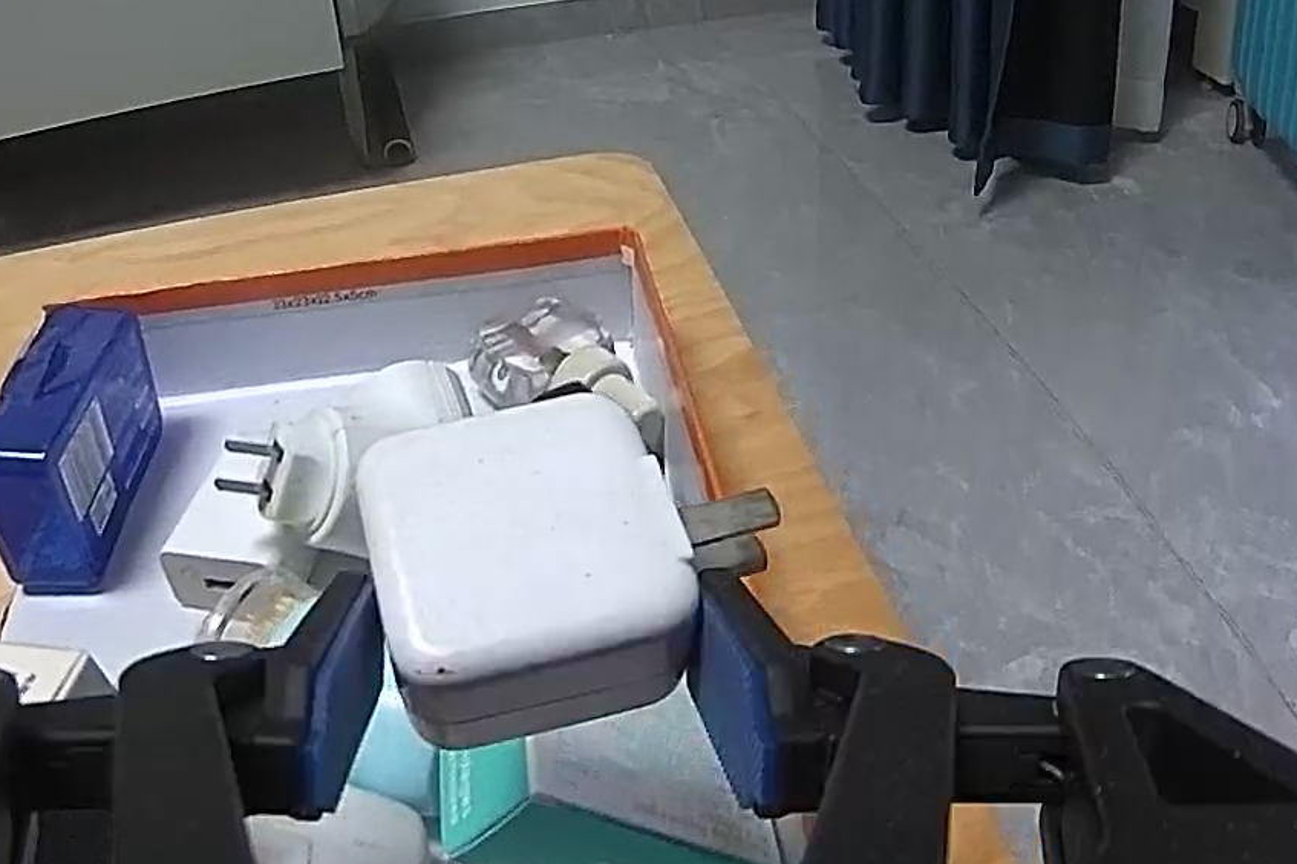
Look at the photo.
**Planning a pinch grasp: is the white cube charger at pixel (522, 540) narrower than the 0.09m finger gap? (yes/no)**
yes

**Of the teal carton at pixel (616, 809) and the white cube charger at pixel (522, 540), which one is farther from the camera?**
the teal carton

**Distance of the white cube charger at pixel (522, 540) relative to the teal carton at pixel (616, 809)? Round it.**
approximately 3in

